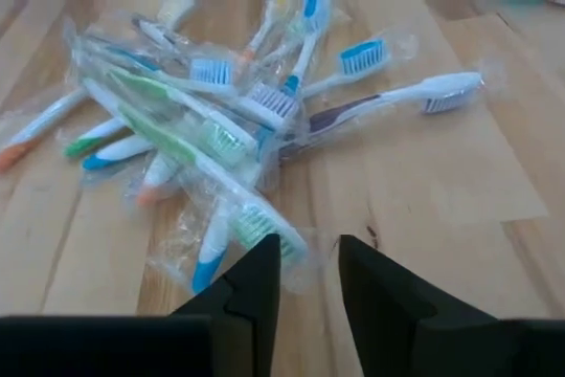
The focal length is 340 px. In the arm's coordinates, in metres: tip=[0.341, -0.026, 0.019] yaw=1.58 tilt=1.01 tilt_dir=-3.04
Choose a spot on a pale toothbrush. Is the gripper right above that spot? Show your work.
Pale toothbrush: pixel (364, 59)
Where the gripper would land: (316, 286)
Gap right in the picture ~ 0.036 m
Gap up in the picture ~ 0.122 m
Picture right, in the arm's axes = (cos(yaw), sin(yaw)) = (cos(1.58), sin(1.58)) = (-0.009, 1.000)
Picture up, in the arm's axes = (-sin(yaw), cos(yaw)) = (-1.000, -0.009)
Move = gap right * picture right + gap up * picture up = 0.036 * (-0.009, 1.000) + 0.122 * (-1.000, -0.009) = (-0.122, 0.035) m
Target = tip + move = (0.341, -0.026) + (-0.122, 0.035) = (0.219, 0.009) m
Distance to move = sqrt((-0.122)**2 + 0.035**2) = 0.127 m
Lined up (within 0.02 m)? 0.127 >= 0.02, so no
